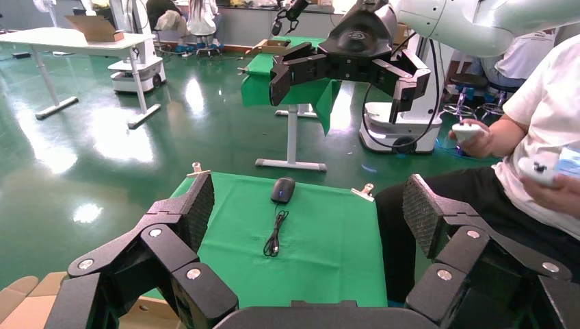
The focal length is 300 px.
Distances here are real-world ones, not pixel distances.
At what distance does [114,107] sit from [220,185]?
2.770 meters

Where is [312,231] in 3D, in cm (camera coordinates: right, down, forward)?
(5.6, 16.4, 77.3)

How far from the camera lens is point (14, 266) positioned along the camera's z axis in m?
1.471

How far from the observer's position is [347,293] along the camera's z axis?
628 mm

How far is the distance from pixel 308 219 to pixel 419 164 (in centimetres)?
184.6

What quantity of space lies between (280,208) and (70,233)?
58.74 inches

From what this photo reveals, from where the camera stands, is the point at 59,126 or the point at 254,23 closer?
the point at 59,126

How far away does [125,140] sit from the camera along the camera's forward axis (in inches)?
99.82

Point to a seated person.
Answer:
(542, 127)

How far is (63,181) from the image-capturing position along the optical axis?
204.0 cm

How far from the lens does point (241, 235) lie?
0.749 m

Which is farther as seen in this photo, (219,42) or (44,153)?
(219,42)

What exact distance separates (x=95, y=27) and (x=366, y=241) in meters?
2.749

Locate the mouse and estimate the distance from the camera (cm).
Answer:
(282, 189), 87.6 cm

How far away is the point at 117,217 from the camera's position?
178.5 cm

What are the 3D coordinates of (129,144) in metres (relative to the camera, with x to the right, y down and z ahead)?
(-1.351, -0.200, 2.483)

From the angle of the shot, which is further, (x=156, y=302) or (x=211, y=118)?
(x=211, y=118)

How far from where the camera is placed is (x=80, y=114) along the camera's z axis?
9.573ft

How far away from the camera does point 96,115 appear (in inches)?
114.16
